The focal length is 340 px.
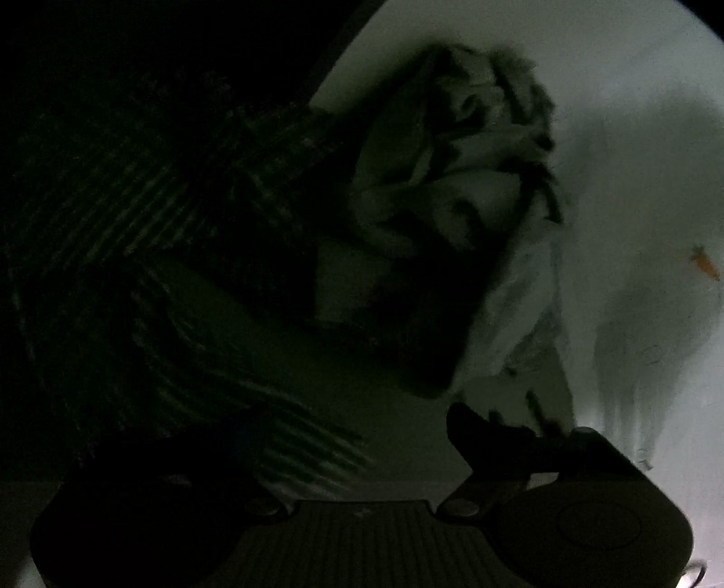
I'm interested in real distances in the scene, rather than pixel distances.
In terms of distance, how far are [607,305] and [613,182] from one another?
210 mm

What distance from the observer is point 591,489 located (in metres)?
0.056

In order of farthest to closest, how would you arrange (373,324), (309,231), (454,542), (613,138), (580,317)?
(580,317)
(613,138)
(373,324)
(309,231)
(454,542)

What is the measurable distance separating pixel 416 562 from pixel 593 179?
0.554 meters

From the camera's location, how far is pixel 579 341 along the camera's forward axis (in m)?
0.517

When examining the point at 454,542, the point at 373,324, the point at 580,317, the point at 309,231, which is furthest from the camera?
the point at 580,317

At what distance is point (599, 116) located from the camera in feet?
1.034

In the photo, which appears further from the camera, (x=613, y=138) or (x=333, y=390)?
(x=613, y=138)

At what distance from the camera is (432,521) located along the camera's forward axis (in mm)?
55

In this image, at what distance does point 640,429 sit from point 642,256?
31.4 cm

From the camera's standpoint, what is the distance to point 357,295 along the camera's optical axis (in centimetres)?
21.6

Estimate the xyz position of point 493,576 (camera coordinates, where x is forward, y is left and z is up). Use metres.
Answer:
(0.041, -0.022, -0.041)

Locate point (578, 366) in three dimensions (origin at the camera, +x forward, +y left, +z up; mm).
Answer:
(531, -404, -76)

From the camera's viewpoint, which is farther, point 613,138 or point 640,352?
point 640,352

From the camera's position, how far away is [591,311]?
0.488m

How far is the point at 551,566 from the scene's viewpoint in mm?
39

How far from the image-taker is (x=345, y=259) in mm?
201

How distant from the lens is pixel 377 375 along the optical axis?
0.267m

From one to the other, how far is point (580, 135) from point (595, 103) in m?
0.067

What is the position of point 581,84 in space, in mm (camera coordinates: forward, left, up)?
(261, -267, 294)

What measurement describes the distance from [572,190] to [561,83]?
204mm

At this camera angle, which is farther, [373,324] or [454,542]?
[373,324]

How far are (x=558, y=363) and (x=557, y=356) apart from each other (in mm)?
13
